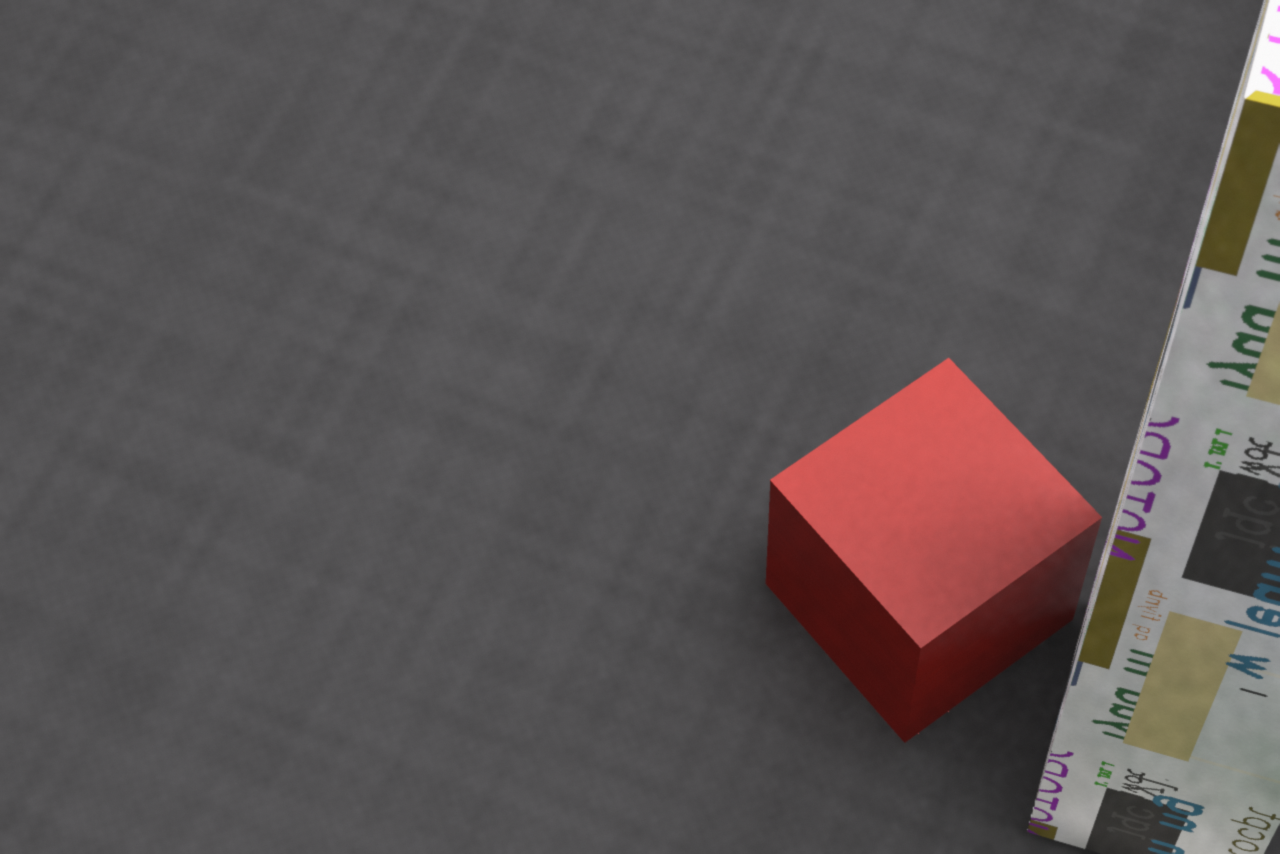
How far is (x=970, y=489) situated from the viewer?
430 millimetres

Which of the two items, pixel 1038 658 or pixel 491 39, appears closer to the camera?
pixel 1038 658

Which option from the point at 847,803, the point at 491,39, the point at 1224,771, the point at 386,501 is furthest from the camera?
the point at 491,39

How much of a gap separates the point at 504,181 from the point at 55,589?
11.8 centimetres

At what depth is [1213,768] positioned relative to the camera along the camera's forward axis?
39.5cm

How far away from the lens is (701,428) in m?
0.482

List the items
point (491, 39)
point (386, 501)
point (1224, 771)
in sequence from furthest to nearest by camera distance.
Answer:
point (491, 39)
point (386, 501)
point (1224, 771)

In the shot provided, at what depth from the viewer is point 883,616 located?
42.2 cm

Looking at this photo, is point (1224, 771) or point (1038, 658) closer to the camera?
point (1224, 771)

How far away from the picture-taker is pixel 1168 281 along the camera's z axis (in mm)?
495

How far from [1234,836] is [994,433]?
7.6 cm

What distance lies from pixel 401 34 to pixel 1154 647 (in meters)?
0.231

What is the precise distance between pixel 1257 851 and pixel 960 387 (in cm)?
9.0

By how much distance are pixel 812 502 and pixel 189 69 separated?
17.6 centimetres

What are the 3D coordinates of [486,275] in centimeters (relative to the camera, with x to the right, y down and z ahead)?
(-3.0, -2.9, 49.9)

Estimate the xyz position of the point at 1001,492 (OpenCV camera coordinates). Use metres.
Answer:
(0.060, 0.011, 0.429)

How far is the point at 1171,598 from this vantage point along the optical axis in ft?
1.161

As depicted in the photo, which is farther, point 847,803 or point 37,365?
point 37,365

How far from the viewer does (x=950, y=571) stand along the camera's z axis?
0.422m

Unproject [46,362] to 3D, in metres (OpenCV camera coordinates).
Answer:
(-0.113, -0.012, 0.492)

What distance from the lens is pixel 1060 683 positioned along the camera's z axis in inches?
17.89

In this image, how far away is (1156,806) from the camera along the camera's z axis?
0.413m
